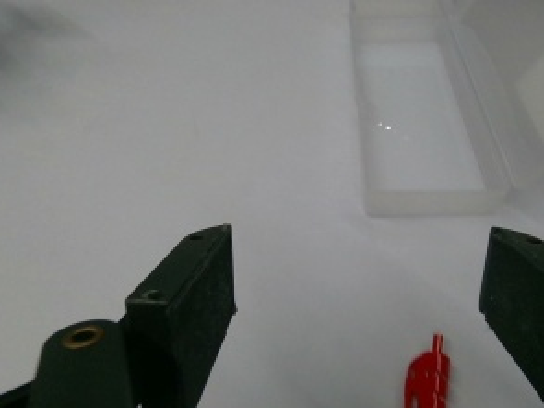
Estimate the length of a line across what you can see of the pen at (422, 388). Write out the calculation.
True span ≈ 1.6 cm
Endpoints: (404, 387), (448, 390)
Apparent span = √((448 - 404)² + (390 - 387)²) = 44 px
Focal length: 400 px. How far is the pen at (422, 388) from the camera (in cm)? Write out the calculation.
Distance = focal length × true span / apparent span = 400 × 1.6 / 44 = 14.5 cm
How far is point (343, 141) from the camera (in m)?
0.25
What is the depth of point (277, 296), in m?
0.19
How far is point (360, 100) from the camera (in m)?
0.27
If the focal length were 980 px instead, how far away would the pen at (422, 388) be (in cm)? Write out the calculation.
Distance = focal length × true span / apparent span = 980 × 1.6 / 44 = 35.6 cm
